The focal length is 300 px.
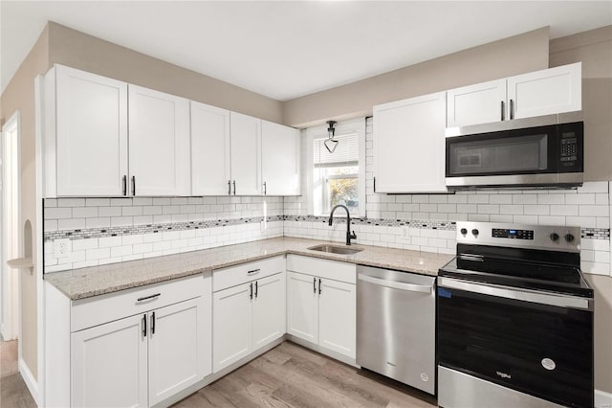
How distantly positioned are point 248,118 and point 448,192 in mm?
2023

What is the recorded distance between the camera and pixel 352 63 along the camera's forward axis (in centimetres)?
267

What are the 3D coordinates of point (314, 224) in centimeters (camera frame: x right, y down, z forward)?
(10, 25, 367)

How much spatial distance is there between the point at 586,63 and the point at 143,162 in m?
3.30

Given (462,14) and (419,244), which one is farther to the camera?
(419,244)

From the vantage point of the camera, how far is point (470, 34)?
86.0 inches

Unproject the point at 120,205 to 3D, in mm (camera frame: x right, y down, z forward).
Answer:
(-1491, 11, 2410)

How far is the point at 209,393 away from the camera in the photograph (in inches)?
89.3

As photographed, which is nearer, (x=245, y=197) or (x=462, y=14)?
(x=462, y=14)

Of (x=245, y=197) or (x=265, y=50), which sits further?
(x=245, y=197)

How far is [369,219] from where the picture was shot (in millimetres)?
3205

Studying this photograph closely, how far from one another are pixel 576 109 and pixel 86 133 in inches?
123

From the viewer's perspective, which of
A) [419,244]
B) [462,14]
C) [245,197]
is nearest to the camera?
[462,14]

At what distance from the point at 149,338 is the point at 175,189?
3.64ft

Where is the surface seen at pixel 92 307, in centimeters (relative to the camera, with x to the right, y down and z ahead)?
(-120, 58, 169)

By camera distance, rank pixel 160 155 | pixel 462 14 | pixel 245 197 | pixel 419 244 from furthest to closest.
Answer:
pixel 245 197 → pixel 419 244 → pixel 160 155 → pixel 462 14

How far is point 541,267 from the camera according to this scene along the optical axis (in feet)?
6.94

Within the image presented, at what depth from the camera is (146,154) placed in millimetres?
2266

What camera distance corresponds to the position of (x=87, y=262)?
7.25 feet

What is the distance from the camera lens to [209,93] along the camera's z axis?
2971 millimetres

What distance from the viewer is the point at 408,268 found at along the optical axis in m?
2.20

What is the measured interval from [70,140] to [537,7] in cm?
304

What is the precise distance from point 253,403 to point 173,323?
81 cm
